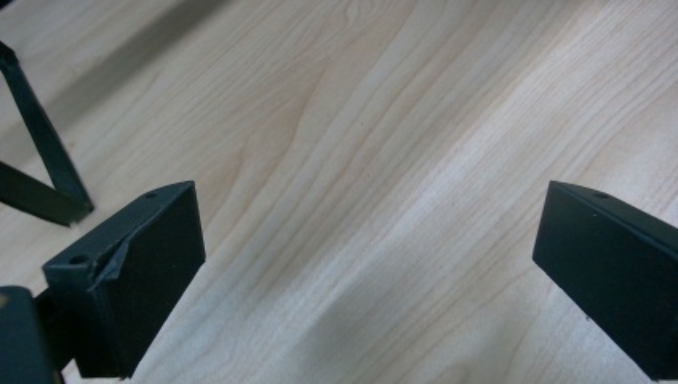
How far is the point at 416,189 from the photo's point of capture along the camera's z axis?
161 millimetres

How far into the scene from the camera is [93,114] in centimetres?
23.6

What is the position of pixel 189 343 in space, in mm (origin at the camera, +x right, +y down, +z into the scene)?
(-67, 67, 154)

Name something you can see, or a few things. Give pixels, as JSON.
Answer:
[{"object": "bench leg", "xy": [50, 146]}]

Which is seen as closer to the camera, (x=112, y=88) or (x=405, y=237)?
(x=405, y=237)

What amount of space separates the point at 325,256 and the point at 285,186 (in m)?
0.043

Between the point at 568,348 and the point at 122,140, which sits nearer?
the point at 568,348

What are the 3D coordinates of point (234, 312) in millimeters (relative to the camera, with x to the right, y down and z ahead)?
(-47, 54, 154)

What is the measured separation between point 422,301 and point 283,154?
10.0 cm

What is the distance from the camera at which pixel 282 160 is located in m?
0.183

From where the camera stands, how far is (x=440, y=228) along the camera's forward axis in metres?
0.153

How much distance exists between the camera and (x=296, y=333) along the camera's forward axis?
0.146m

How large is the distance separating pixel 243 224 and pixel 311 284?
0.153ft

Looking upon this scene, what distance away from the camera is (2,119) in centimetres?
25.3

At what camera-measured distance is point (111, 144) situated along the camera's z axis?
218mm

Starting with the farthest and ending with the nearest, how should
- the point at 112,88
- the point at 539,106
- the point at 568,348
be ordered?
the point at 112,88
the point at 539,106
the point at 568,348

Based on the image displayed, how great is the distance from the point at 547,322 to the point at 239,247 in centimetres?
13.4

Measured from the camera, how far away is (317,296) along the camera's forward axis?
15.0cm
